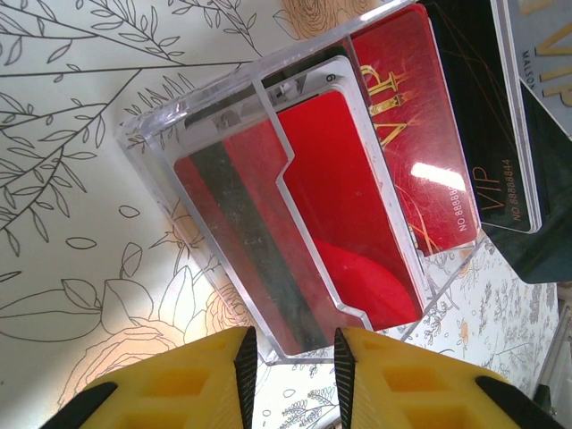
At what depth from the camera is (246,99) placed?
0.10 meters

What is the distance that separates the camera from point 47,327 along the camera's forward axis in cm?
9.1

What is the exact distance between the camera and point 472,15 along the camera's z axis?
3.93 inches

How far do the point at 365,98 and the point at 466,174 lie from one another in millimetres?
51

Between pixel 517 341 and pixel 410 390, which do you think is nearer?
pixel 410 390

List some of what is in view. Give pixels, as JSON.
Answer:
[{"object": "clear case", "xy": [171, 134]}]

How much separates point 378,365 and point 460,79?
0.304 feet

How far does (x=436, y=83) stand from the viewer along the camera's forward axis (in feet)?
0.37

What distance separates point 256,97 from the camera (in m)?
0.10

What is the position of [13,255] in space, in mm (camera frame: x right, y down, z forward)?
(-69, 10, 86)

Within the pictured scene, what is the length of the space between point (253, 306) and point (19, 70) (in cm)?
9.7

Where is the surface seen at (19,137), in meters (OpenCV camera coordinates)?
(-0.068, -0.020, 0.087)

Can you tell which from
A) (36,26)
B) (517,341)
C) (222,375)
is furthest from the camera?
(517,341)

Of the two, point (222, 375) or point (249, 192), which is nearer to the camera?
point (222, 375)

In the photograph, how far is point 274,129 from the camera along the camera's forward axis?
3.80 inches

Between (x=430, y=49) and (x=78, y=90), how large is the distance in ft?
0.34

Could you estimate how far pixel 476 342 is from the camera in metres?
0.31

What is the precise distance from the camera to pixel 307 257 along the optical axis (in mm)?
111
